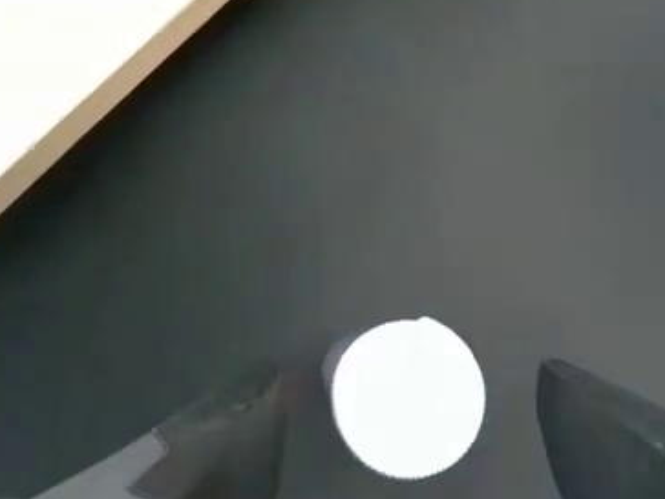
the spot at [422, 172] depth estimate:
16.1 cm
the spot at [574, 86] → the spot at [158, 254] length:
12.4 cm
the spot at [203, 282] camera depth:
15.1 cm
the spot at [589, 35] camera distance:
17.2 cm
